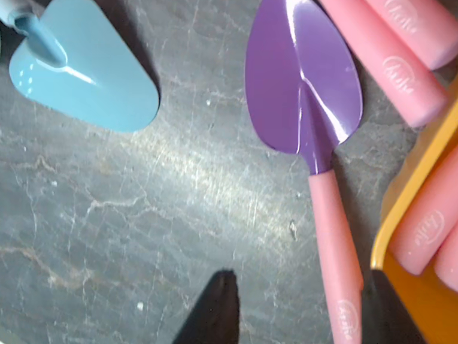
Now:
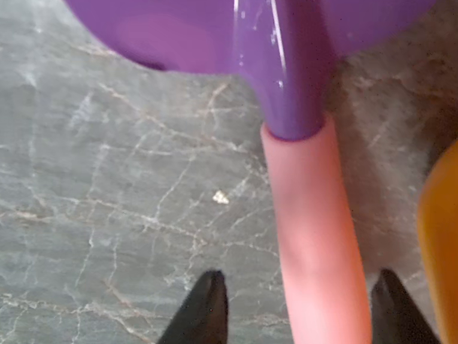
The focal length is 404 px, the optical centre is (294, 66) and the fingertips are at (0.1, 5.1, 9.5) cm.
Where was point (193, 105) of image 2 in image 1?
[283, 171]
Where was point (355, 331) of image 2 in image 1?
[351, 278]
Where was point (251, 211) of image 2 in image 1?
[307, 237]
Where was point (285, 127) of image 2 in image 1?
[314, 169]
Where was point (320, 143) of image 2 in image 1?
[327, 176]
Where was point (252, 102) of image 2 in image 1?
[305, 169]
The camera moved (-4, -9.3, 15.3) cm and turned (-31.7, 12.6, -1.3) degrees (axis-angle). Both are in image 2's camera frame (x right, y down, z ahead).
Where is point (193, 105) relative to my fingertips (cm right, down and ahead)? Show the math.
In image 1: (283, 171)
Lens distortion: small, but non-square pixels can throw off triangulation
Depth by eye ≈ 9.9 cm
Right of the camera = (x - centre x) * depth / focal length = (193 - 294) * 9.9 / 404 = -2.5 cm
Down from the camera = (y - centre y) * depth / focal length = (105 - 66) * 9.9 / 404 = 1.0 cm
Offset = (right, down, depth) - fingertips = (-2.5, 1.0, 9.9) - (0.1, 5.1, 9.5) = (-2.6, -4.1, 0.4) cm
Between the fingers? no
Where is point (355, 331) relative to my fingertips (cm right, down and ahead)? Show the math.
In image 1: (351, 278)
Lens distortion: small
Without the rotation = (351, 278) rotated by (31.7, -12.6, 1.3) degrees = (256, 37)
Shift in y = 37 - 331 = -294 px
Pixels from centre = 37 - 66 = -29 px
Depth = (focal length * move down - pixels from centre * move ahead) / shift = (404 * (-9.3) - (-29) * 15.3) / (-294) = (-3757.2 - (-443.7)) / (-294) = -3313.5 / (-294) = 11.3 cm
Right of the camera ≈ 1.7 cm
Down from the camera ≈ 6.9 cm
Offset = (right, down, depth) - fingertips = (1.7, 6.9, 11.3) - (0.1, 5.1, 9.5) = (1.6, 1.8, 1.8) cm
Between the fingers? no
